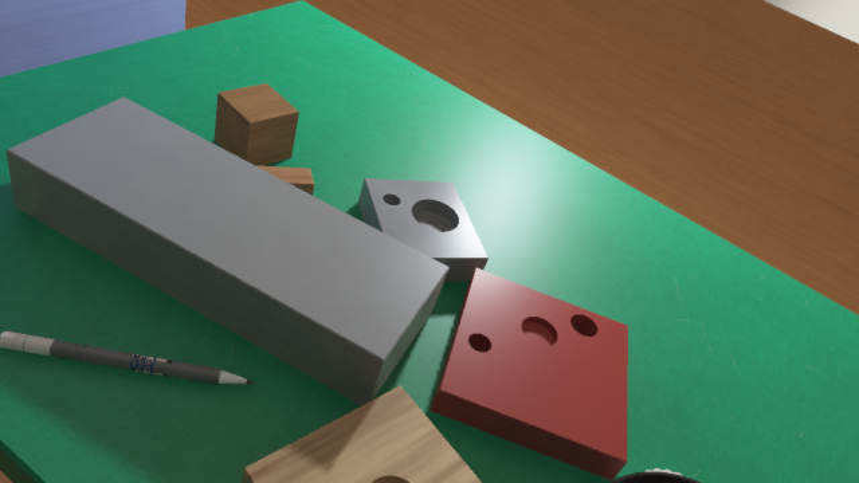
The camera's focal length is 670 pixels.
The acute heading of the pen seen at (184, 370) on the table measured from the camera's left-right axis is 1°.
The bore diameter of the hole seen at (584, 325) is 19mm.
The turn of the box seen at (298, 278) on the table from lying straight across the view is 25°.
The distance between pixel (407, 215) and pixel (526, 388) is 152mm.
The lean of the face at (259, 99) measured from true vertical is 90°.
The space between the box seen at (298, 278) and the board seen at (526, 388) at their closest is 18mm.
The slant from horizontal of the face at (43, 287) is 0°.
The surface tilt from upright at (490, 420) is 0°.
